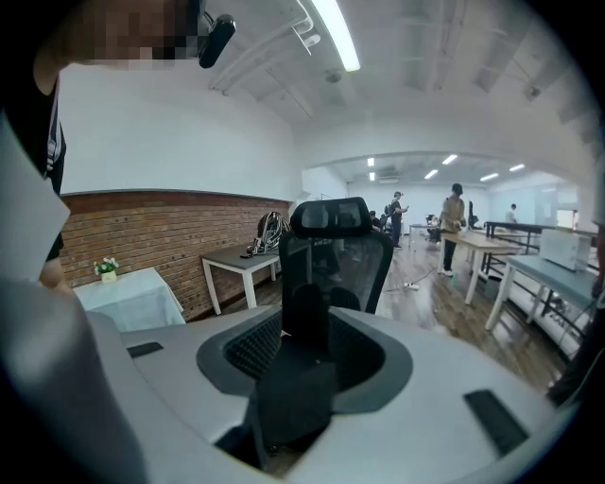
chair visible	YES
